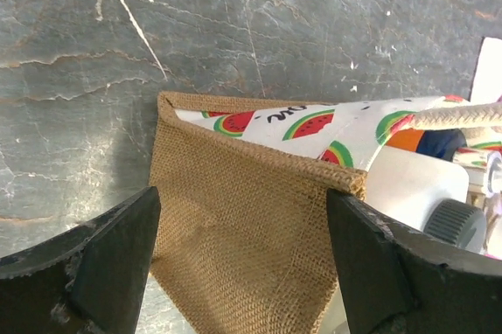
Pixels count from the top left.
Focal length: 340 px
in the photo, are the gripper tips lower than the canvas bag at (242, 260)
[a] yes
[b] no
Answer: [b]
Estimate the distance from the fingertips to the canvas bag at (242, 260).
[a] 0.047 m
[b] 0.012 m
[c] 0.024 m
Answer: [a]
